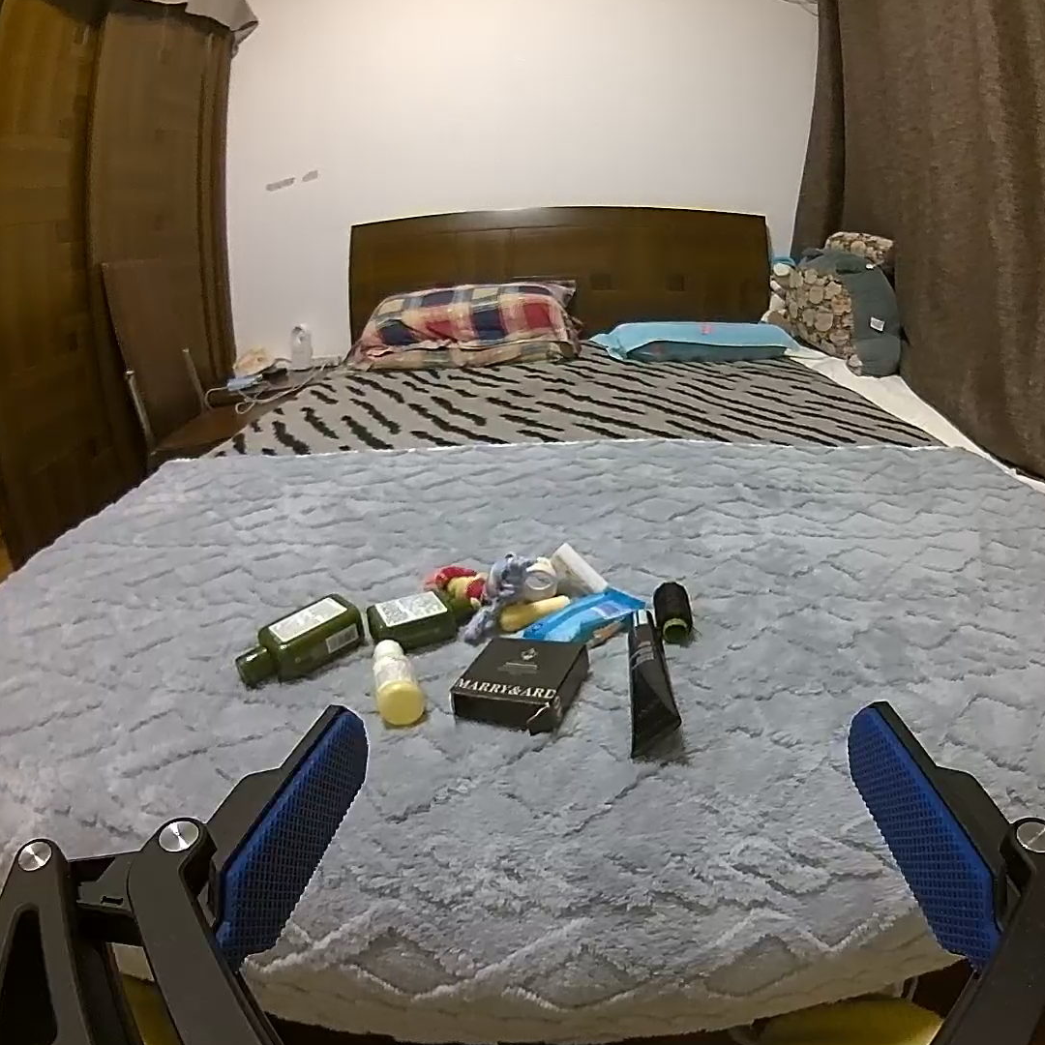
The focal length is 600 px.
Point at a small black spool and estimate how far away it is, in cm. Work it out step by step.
Pixel: (673, 611)
Edge pixels: (666, 581), (678, 642)
Apparent span = sqrt((678 - 666)^2 + (642 - 581)^2) = 62 px
Real span: about 4.9 cm
Distance = focal length * real span / apparent span = 600 * 4.9 / 62 = 47.4 cm
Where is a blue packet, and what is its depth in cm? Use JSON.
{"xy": [584, 615], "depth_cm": 43.4}
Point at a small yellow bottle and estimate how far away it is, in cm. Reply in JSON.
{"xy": [398, 686], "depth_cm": 35.1}
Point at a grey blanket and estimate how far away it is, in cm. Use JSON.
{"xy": [797, 589], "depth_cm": 49.5}
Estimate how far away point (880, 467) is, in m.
0.813
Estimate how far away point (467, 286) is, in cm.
167.6
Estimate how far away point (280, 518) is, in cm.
64.5
